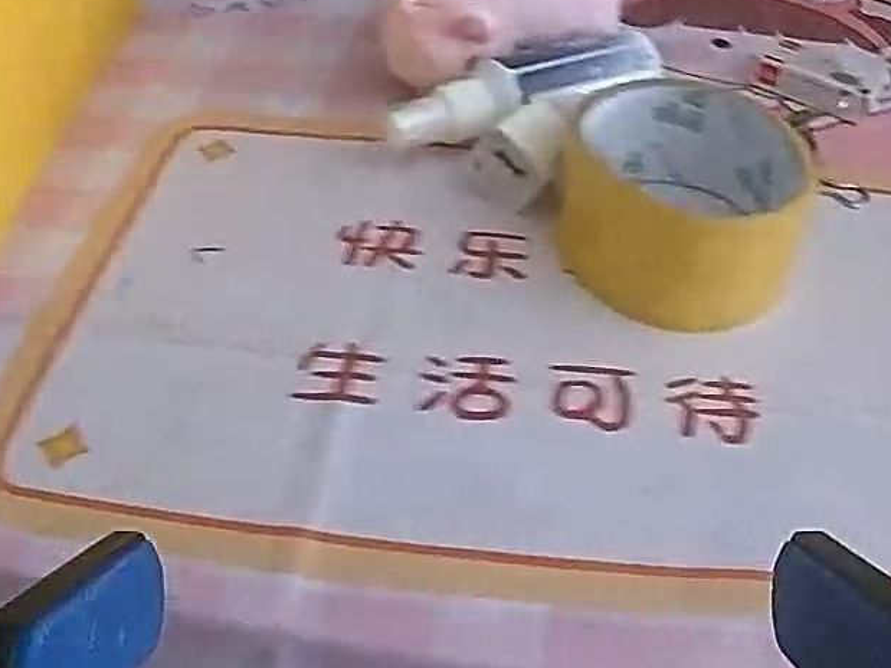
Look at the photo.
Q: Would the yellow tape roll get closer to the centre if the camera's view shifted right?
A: yes
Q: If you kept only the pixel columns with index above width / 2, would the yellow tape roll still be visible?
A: yes
